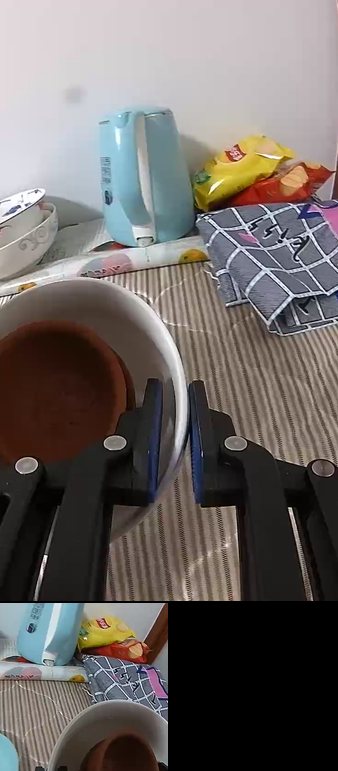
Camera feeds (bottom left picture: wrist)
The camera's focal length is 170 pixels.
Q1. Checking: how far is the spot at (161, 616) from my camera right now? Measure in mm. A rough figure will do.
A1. 599 mm.

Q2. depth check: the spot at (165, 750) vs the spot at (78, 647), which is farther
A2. The spot at (78, 647).

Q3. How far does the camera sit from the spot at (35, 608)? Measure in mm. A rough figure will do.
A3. 334 mm.

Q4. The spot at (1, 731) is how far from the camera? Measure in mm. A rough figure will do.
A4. 247 mm.

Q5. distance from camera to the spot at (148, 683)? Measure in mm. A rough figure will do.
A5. 442 mm.

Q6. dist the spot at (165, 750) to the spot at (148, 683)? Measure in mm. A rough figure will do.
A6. 328 mm.

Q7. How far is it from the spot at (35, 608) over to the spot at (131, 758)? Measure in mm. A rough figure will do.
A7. 333 mm.

